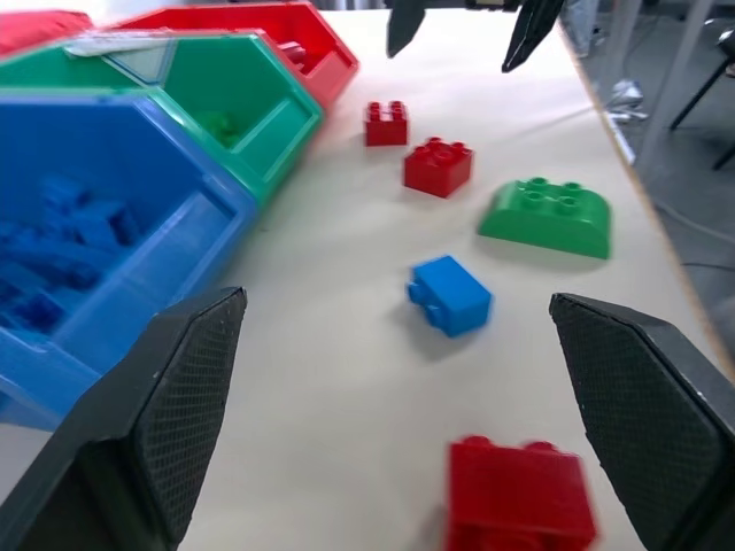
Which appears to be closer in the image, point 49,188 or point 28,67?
point 49,188

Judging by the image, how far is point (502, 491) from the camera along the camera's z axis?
103 millimetres

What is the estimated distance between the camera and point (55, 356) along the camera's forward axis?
11.9 centimetres

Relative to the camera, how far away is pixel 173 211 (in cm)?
17.7

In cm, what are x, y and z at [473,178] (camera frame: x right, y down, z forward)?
(6.7, -6.2, 28.3)

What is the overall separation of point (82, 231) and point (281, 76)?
0.15 meters

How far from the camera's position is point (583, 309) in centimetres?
9.1

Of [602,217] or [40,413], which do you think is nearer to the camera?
[40,413]

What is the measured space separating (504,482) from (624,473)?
34 mm

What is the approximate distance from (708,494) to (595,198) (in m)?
0.19

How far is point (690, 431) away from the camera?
2.42 inches

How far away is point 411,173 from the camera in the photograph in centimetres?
27.2

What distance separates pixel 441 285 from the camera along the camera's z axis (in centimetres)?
18.4

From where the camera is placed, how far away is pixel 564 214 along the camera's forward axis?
0.21 metres

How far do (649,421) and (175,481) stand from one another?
0.237 feet

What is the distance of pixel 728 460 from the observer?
57 mm

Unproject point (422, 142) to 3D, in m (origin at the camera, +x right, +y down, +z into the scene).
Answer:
(0.040, -0.097, 0.327)

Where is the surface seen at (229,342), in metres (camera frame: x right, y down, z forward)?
(-0.028, 0.013, 0.091)

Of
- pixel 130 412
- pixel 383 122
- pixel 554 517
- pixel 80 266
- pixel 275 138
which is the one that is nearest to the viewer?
pixel 130 412

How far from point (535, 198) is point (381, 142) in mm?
138

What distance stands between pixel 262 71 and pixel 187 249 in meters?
0.17

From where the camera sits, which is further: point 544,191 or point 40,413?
point 544,191

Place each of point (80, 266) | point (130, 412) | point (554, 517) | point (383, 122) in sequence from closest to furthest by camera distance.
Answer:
point (130, 412)
point (554, 517)
point (80, 266)
point (383, 122)
